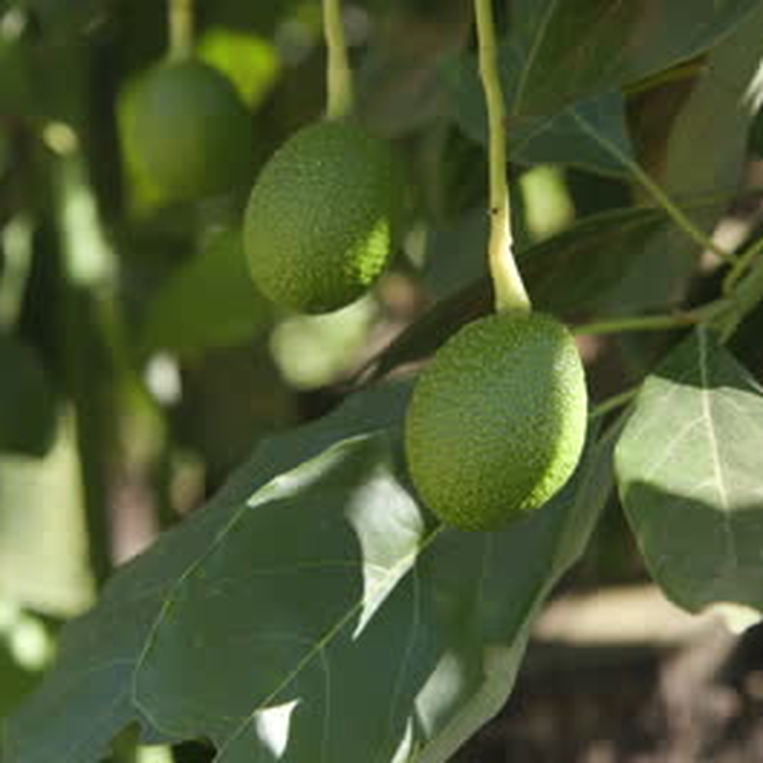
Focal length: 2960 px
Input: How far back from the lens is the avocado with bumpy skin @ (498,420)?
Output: Around 1.16 m.
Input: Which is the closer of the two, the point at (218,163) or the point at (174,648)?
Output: The point at (174,648), I think.
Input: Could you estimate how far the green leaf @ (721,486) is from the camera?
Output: Close to 1.20 m.
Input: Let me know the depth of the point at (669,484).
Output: That's 1.20 m.
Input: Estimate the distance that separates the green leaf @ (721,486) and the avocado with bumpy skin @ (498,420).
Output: About 0.10 m apart.
